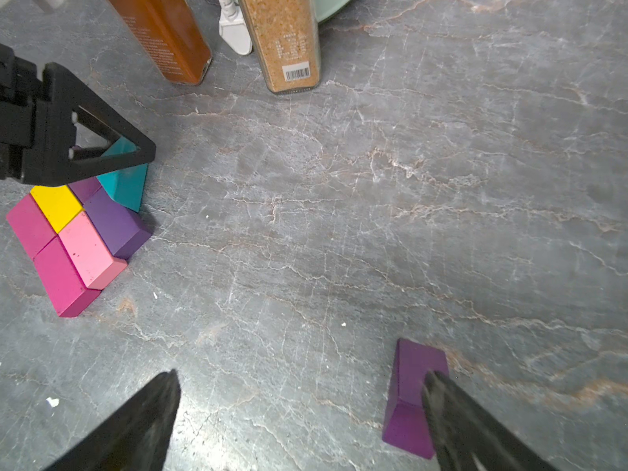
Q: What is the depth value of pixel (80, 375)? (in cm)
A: 19.5cm
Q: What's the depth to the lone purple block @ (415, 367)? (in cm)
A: 16.1cm
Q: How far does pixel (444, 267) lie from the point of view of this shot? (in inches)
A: 7.4in
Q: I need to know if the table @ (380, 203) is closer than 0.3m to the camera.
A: Yep
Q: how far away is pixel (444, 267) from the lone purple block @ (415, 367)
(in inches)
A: 2.6in
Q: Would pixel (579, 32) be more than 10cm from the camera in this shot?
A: Yep
